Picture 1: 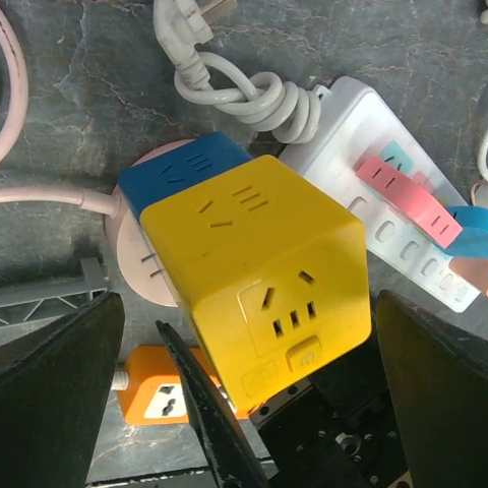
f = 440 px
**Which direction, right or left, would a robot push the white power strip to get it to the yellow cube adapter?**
left

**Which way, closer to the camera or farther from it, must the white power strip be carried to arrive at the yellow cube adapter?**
closer

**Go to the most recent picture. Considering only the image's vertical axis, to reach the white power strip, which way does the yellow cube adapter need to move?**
up

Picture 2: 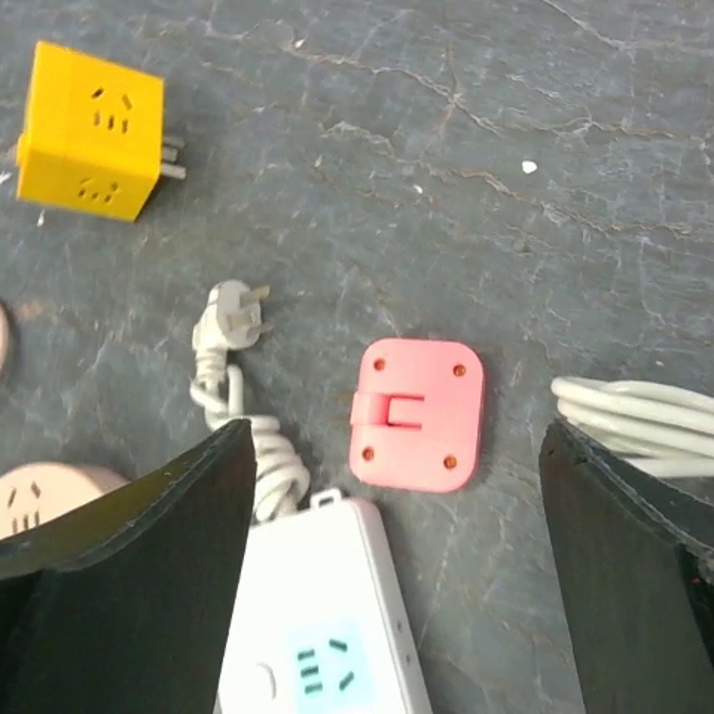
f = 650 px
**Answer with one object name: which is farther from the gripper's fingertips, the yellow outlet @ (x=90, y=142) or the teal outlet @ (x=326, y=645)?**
the yellow outlet

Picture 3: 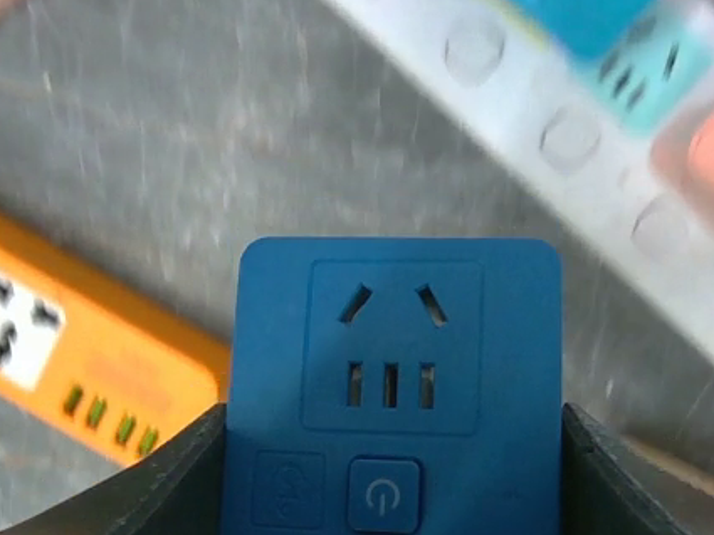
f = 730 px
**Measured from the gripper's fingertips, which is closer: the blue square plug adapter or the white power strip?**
the blue square plug adapter

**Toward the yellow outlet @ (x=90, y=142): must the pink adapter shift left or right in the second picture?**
left

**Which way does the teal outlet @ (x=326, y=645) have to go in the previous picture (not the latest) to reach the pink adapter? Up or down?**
up

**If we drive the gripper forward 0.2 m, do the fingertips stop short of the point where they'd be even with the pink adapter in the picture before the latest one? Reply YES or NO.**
NO

